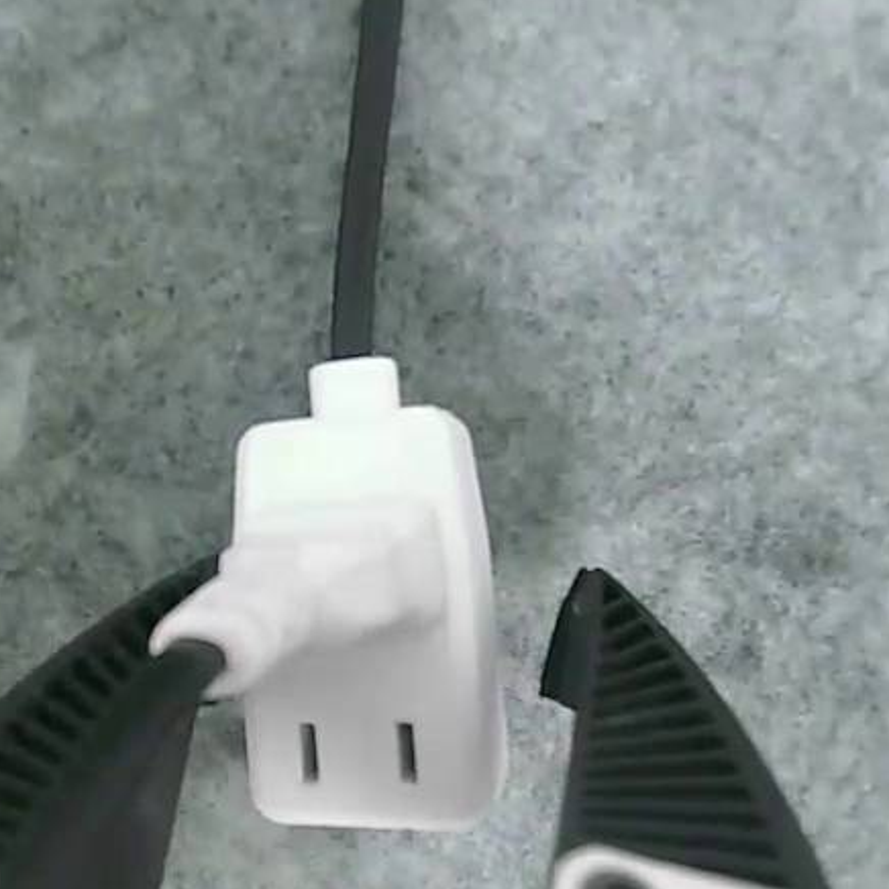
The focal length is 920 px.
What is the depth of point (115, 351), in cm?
13.1
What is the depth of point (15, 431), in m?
0.13
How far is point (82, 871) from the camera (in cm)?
8.1
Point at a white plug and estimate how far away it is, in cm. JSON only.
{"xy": [345, 608], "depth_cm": 10.3}
